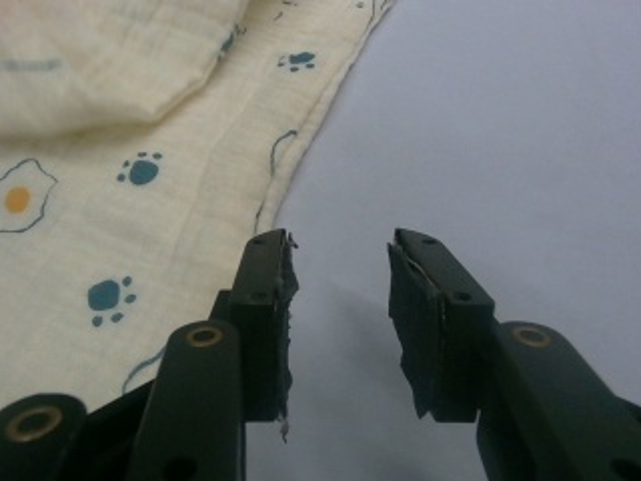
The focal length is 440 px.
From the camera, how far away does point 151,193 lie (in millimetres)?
152

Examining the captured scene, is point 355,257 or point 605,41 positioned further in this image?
point 605,41

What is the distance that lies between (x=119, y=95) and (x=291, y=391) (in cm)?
12.8

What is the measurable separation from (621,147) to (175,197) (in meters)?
0.156

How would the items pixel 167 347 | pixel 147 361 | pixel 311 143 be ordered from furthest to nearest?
pixel 311 143 > pixel 147 361 > pixel 167 347

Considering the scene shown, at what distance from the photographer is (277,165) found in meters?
0.156

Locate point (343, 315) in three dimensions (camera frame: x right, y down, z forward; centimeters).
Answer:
(0.7, 2.2, 12.8)

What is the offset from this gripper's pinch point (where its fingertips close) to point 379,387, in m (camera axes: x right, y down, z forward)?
(0.011, 0.033, 0.005)

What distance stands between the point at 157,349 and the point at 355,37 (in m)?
0.150

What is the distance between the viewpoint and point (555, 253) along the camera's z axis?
0.445 feet

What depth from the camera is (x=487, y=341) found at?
0.071 metres

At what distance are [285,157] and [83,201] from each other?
74mm

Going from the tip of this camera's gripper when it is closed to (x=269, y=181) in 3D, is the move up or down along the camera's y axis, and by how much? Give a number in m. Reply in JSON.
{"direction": "up", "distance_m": 0.027}

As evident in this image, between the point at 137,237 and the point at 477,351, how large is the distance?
0.375 feet

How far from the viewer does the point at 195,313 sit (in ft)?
0.420

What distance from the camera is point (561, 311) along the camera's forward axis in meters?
0.127

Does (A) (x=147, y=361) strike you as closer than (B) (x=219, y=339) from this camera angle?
No

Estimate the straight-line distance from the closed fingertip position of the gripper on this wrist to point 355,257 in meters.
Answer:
0.025

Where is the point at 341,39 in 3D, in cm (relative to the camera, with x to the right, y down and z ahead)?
(0.9, -8.7, 18.9)

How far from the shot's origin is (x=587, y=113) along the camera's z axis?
162mm

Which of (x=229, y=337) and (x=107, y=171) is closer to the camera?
(x=229, y=337)

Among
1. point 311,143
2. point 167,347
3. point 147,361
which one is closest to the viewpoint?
point 167,347

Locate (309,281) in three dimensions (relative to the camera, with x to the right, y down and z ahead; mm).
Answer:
(-4, 13, 134)

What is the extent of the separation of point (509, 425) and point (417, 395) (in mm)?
25

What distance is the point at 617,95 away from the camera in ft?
0.543

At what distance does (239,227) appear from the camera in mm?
144

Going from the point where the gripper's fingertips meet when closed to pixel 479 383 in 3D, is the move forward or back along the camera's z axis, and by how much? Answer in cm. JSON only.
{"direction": "back", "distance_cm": 4.0}
